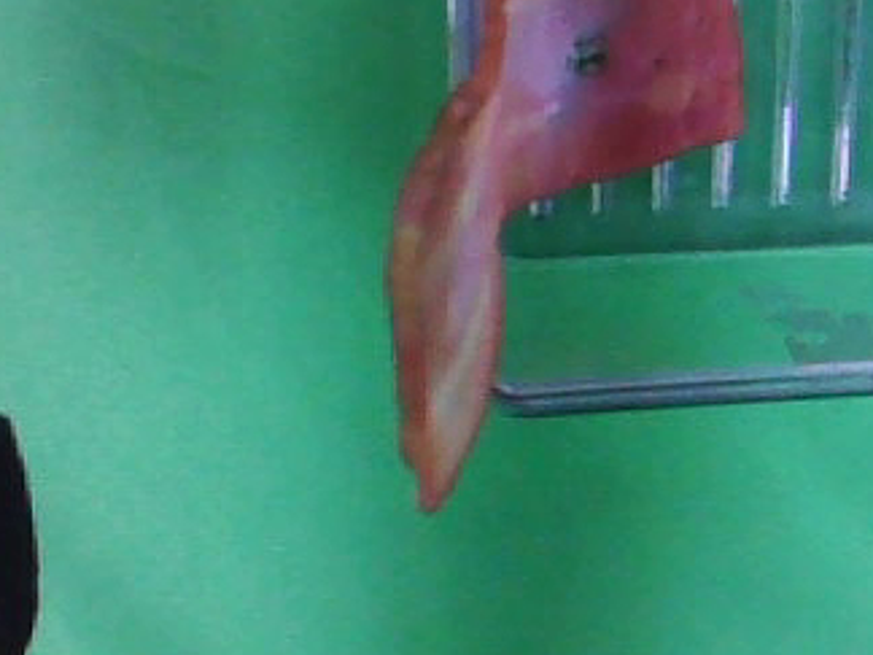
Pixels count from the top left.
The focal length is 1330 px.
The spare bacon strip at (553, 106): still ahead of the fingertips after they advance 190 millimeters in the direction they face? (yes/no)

No

